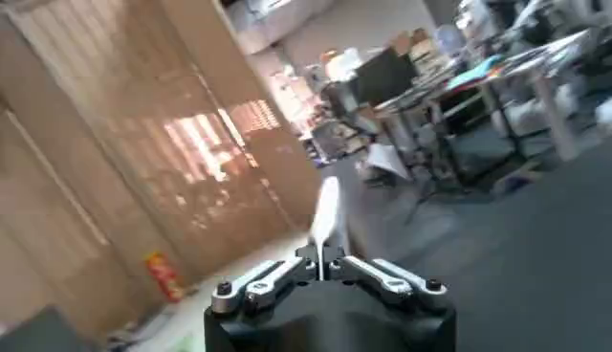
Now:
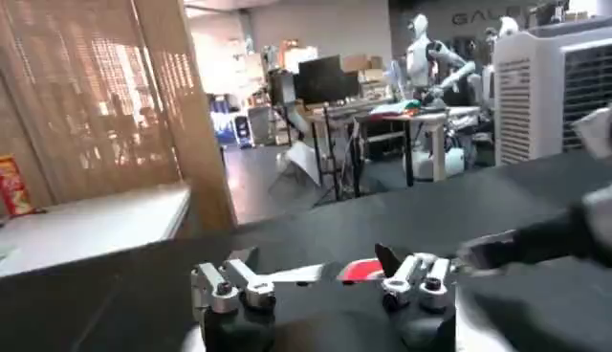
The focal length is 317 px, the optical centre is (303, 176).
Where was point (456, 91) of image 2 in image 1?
[532, 25]
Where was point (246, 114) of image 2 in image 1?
[310, 136]
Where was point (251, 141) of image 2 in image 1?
[323, 159]
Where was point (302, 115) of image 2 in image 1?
[369, 117]
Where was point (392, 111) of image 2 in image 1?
[475, 77]
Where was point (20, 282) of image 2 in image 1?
out of view
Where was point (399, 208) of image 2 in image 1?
[587, 188]
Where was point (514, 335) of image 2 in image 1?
out of view
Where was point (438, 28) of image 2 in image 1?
out of view
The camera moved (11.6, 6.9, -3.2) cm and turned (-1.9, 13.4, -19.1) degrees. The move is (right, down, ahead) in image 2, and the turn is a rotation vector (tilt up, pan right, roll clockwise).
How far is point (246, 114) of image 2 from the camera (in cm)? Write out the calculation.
Match in image 1: (310, 136)
Lens distortion: small
With the camera's turn undone = (310, 136) rotated by (1.9, -13.4, 19.1) degrees = (251, 117)
Shift in x = 251 − 246 = 5 px, too small to triangulate
Depth ≈ 666.4 cm
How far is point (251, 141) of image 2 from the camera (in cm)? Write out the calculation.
Match in image 1: (323, 159)
Lens distortion: small
With the camera's turn undone = (323, 159) rotated by (1.9, -13.4, 19.1) degrees = (256, 144)
Shift in x = 256 − 251 = 5 px, too small to triangulate
Depth ≈ 686.6 cm
